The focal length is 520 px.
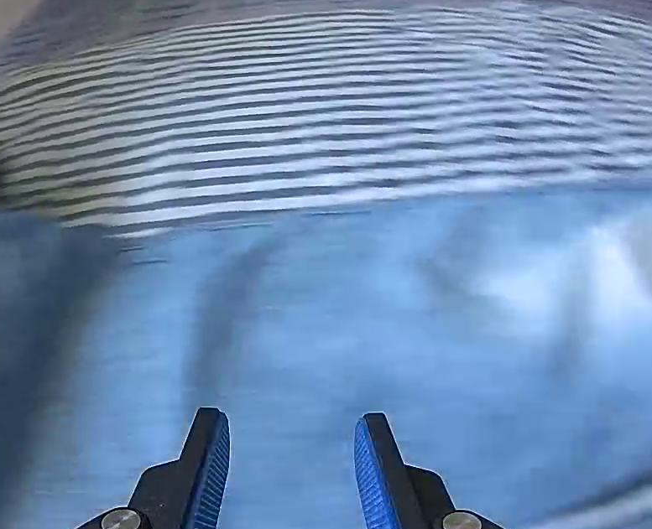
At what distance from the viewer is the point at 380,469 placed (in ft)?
0.309

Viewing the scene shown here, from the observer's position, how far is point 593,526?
20.5cm

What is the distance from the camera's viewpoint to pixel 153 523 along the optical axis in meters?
0.074

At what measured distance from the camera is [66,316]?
0.278m

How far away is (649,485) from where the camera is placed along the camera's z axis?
21.6 centimetres

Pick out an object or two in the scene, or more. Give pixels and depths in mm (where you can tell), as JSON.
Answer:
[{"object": "striped bedcover", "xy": [331, 70], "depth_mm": 493}, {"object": "jeans", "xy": [372, 303]}]

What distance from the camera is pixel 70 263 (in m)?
0.293

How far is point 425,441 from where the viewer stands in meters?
0.234
